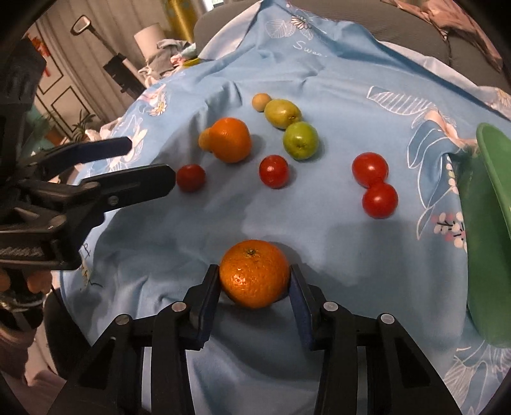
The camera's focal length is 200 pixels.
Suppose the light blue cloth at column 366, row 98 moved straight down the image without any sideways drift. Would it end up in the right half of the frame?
Yes
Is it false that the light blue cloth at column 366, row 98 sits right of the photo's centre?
No
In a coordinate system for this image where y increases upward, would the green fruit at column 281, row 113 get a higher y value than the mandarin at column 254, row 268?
Yes
